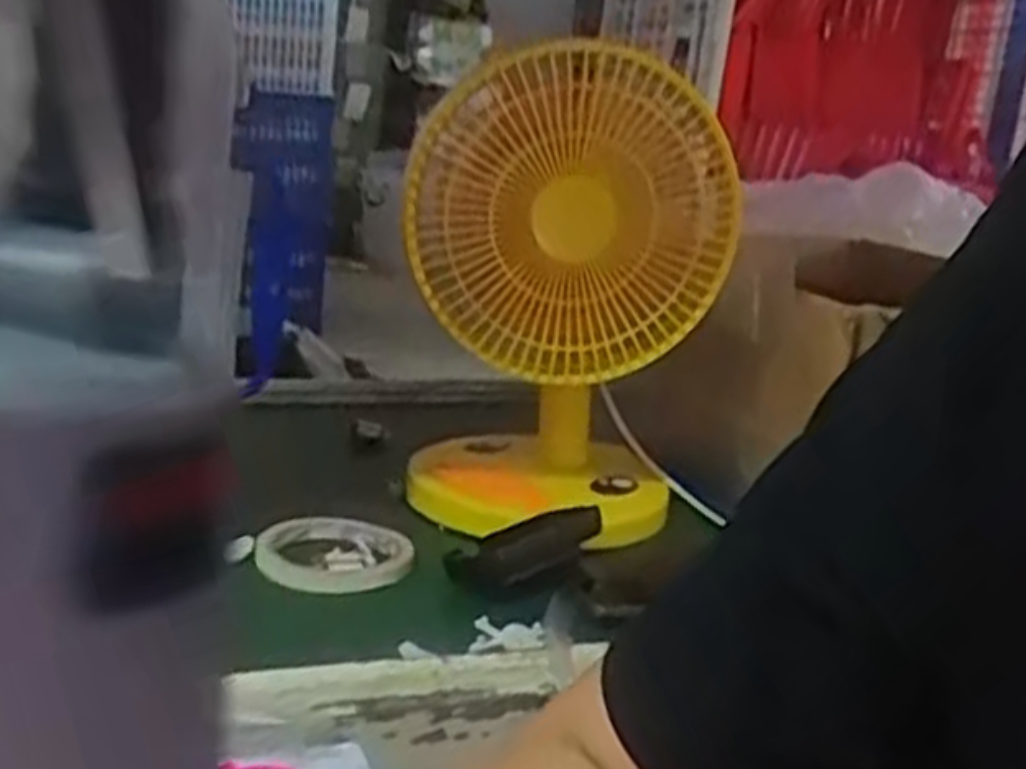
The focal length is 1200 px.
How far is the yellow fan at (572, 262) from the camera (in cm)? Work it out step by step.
Edges: (591, 37), (591, 550)
True span ≈ 36.2 cm
Span in the image = 550 - 37 = 513 px
Distance = focal length × true span / span in the image = 1200 × 36.2 / 513 = 84.7 cm
